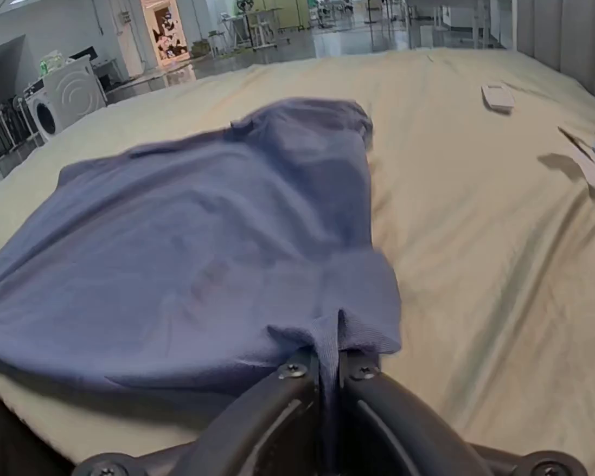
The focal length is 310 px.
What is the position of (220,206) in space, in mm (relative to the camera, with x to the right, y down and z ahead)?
(-87, -35, 340)

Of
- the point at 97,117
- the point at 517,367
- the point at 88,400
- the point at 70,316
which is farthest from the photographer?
the point at 97,117

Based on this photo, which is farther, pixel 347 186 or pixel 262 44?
pixel 262 44

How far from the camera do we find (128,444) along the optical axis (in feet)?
0.533

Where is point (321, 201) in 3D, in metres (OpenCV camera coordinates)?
(0.023, -0.035, 0.296)

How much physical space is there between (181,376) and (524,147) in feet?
1.444

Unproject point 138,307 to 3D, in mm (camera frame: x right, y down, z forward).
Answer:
(-141, 61, 246)

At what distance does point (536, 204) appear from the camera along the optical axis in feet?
0.792

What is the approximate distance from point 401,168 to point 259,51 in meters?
5.724

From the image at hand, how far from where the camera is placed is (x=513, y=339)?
0.532 feet

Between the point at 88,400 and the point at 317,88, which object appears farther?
the point at 317,88

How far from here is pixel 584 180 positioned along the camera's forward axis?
0.783 ft

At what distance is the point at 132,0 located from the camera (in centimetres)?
561.4

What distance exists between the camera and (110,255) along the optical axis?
0.315 m

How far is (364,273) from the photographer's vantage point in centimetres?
19.4

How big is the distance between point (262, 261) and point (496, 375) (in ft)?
0.642

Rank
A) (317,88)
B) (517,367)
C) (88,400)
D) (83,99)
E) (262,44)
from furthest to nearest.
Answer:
(262,44) > (83,99) > (317,88) > (88,400) > (517,367)

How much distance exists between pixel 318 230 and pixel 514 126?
1.162ft

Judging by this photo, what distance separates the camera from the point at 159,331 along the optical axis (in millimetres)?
205

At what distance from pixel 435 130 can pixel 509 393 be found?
354mm

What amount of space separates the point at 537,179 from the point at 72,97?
10.730ft

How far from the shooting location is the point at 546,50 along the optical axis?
537 mm

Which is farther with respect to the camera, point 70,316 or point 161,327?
point 70,316
